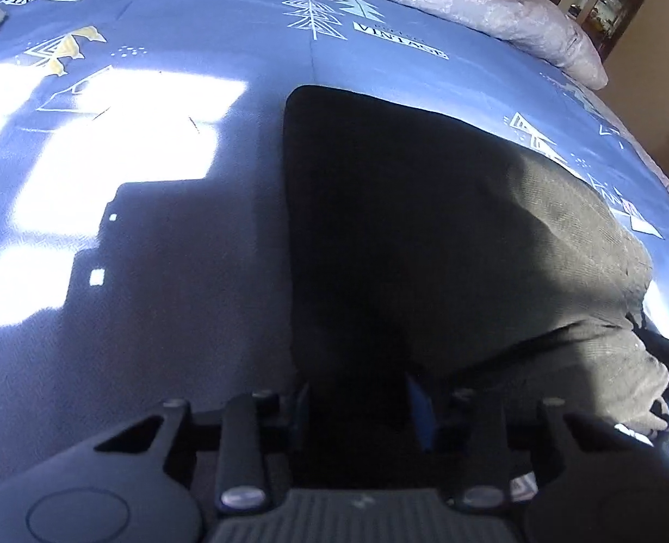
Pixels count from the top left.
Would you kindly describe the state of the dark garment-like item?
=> It appears to be folded, with some bunching on the right side.
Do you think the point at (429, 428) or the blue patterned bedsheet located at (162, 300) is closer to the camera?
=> The point at (429, 428)
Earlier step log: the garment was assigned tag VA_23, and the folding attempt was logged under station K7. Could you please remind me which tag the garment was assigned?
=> VA_23
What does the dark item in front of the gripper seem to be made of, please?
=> Woven fabric
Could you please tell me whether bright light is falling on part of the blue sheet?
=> Yes, bright patches of light fall on the left side of the sheet.
